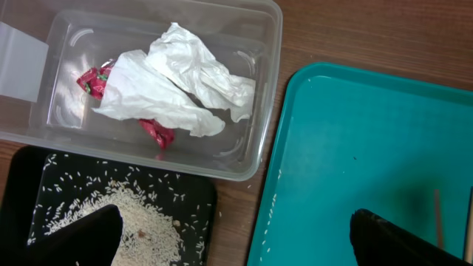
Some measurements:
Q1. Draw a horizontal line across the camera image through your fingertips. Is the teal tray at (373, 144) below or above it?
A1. above

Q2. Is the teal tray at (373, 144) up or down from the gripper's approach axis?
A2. down

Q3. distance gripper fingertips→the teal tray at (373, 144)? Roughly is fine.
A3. ~296 mm

